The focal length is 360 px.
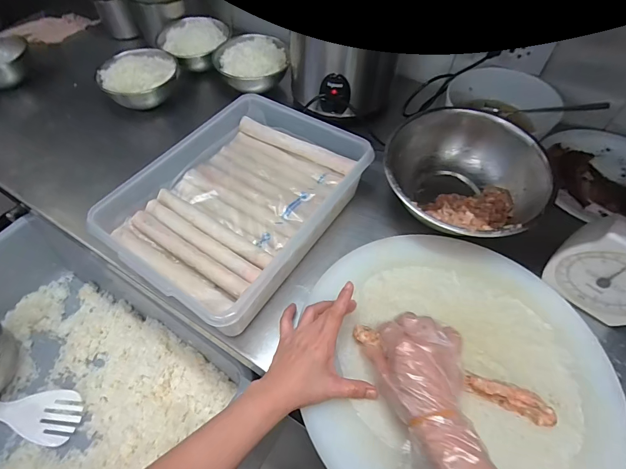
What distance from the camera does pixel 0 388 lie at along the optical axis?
0.614m

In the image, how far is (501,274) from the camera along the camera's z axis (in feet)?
1.706

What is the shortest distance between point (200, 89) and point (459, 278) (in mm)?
714

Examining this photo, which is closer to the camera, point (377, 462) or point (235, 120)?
point (377, 462)

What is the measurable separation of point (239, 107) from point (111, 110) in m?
0.338

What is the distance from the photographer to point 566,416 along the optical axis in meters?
0.415

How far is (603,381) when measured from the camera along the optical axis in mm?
441

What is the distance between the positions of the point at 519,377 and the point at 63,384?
779 mm

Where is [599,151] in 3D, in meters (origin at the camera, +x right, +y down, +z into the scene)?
(0.502, -0.147, 0.675)

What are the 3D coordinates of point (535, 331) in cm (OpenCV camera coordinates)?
(27.7, 12.2, 47.3)

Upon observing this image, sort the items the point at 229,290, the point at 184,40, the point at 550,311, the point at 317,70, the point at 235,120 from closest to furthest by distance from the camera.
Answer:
1. the point at 229,290
2. the point at 550,311
3. the point at 235,120
4. the point at 317,70
5. the point at 184,40

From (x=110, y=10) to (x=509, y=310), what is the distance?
3.719 ft

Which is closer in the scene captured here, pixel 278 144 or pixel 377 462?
pixel 377 462

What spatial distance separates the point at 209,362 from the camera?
24.94 inches

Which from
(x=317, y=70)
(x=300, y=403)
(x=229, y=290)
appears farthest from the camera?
(x=317, y=70)

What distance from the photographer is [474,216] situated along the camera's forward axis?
0.518 metres

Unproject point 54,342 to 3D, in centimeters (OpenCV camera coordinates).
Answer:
(-54.4, 22.8, 70.1)

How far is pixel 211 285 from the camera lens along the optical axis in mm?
456

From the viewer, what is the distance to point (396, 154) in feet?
1.909

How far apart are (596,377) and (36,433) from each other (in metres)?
0.873

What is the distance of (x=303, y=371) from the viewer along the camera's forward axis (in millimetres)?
393

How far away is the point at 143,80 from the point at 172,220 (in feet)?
1.245

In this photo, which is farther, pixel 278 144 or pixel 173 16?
pixel 173 16
